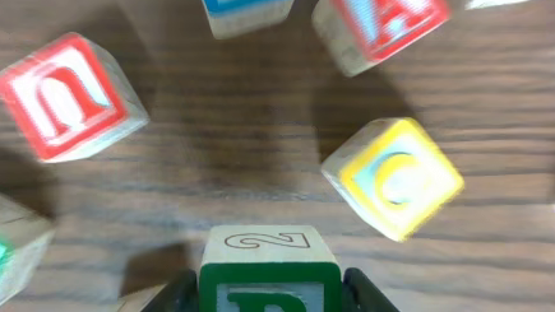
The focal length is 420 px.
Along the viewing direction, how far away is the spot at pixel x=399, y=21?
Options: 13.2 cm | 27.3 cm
13.2 cm

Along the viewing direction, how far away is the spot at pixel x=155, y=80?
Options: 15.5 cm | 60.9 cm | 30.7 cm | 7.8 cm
15.5 cm

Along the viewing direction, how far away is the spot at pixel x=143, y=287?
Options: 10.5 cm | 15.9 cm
15.9 cm

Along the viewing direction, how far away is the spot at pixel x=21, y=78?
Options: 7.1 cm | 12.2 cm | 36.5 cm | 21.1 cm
12.2 cm

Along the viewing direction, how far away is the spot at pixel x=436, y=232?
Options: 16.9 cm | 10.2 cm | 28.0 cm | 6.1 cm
16.9 cm

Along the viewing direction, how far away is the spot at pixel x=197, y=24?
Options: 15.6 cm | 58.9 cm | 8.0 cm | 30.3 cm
15.6 cm

